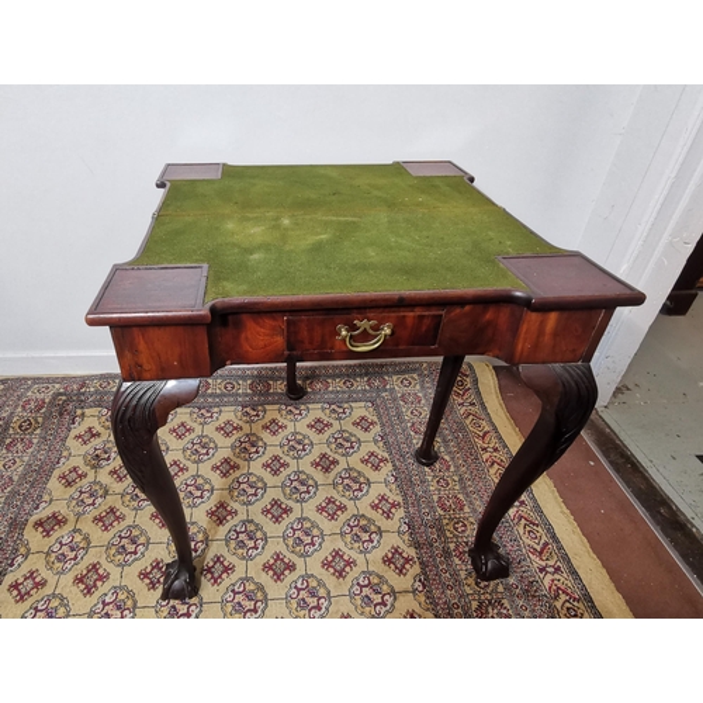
Prompt: Quick one: depth of the brass drawer handle seen at (367, 328)? No need to be exact.
Response: 96 cm.

Prompt: Who's closer to the camera, point (225, 568) or the drawer seen at (362, 331)?
Response: The drawer seen at (362, 331).

Prompt: Along the viewing direction, how far away is point (457, 336)? No need to be exact.
Response: 99 cm.

Prompt: Tell me how far into the scene point (494, 287) sits, measured from the camera. No need to be exact.
Response: 94 cm.

Prompt: What depth would a depth sensor at the camera report for point (487, 305)? No need to be exact.
Response: 96 cm.

Prompt: How far is point (225, 568) located from the brass drawer handle seen at (367, 328)? No need to be exact.
Response: 75 cm.

